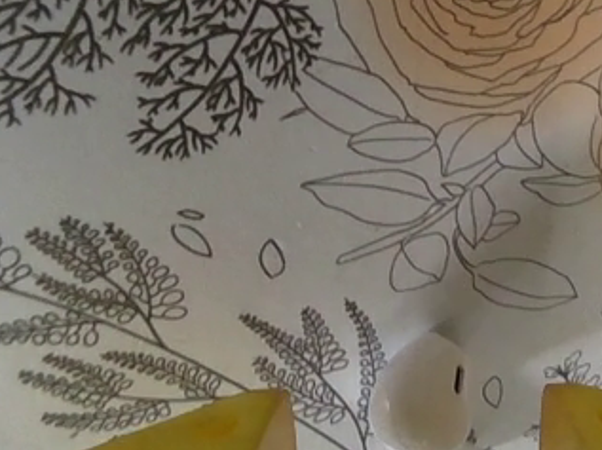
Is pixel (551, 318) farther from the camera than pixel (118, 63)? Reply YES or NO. YES
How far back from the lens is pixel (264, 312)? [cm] Roughly 9.8 cm.
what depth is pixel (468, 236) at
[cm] The depth is 10.0 cm.
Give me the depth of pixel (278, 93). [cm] 8.2 cm from the camera.
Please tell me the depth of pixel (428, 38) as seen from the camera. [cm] The camera is 8.3 cm from pixel (428, 38).
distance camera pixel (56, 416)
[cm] Depth: 9.8 cm.
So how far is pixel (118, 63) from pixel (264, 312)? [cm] It comes to 3.7 cm.
